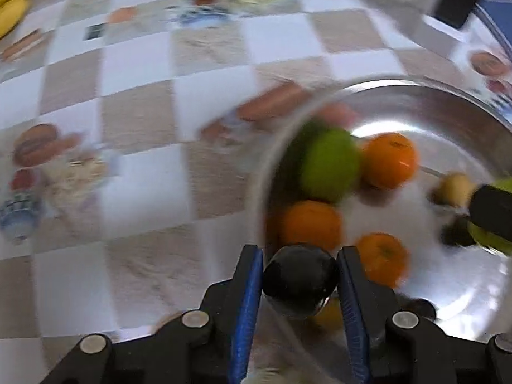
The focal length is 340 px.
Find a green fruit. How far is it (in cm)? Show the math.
Position in the image: (331, 163)
Edge pixels: (302, 157), (358, 171)
Apparent size = sqrt((358 - 302)^2 + (171 - 157)^2) = 58 px
True size ≈ 3.6 cm
Depth = focal length * true size / apparent size = 340 * 3.6 / 58 = 21.1 cm
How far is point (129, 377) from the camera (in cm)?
6.4
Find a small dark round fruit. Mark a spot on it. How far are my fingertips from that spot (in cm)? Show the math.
Where the fingertips would meet: at (295, 253), depth ≈ 13.1 cm
Small dark round fruit: at (300, 276), depth ≈ 10.8 cm
Forward = object depth - fingertip depth = 10.8 - 13.1 = -2.3 cm
Right of the fingertips ≈ 0.2 cm
Down from the fingertips ≈ 0.2 cm
Straight-line distance = sqrt(forward^2 + right^2 + down^2) = sqrt((-2.3)^2 + 0.2^2 + 0.2^2) = 2.3 cm
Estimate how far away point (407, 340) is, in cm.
7.2
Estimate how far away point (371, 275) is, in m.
0.178
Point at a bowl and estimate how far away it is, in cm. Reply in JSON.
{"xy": [483, 293], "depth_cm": 20.6}
